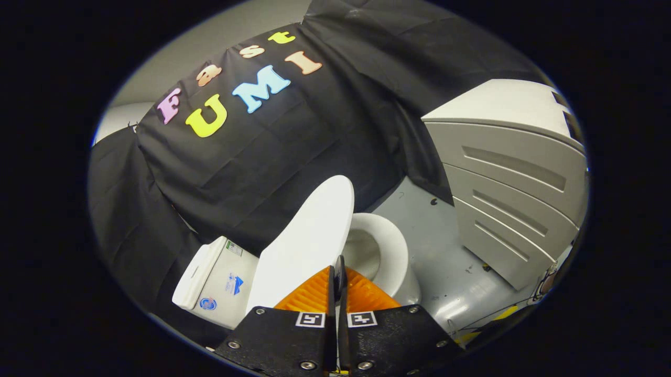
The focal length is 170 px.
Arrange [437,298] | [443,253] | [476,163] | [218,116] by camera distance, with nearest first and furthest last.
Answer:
[476,163]
[437,298]
[443,253]
[218,116]

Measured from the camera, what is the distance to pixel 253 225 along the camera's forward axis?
1048mm

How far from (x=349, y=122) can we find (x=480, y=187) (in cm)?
95.2

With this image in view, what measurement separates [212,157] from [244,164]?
0.848 feet

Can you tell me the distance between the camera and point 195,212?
0.88 m

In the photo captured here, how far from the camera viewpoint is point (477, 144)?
0.642 ft

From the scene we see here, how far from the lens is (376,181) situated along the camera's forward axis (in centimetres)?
116.6

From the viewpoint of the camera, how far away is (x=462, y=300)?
34.2cm

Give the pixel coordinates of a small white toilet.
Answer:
[390, 262]

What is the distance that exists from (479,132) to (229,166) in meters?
1.20

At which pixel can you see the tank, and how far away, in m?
(215, 283), 0.288 m

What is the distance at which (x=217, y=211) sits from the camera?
95.6 centimetres

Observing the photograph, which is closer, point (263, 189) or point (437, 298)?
point (437, 298)

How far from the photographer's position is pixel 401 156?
1.12m

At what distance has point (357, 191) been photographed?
1.15 meters

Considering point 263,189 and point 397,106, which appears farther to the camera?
point 263,189

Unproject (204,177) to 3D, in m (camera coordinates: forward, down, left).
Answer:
(0.892, -0.143, 0.917)

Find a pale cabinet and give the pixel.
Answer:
(513, 178)

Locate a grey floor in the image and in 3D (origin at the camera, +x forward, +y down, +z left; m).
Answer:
(445, 246), at (0.559, 0.229, -0.416)

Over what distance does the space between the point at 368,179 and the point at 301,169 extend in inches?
17.84

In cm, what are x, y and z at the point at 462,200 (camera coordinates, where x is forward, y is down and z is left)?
(34.8, 1.5, -30.1)
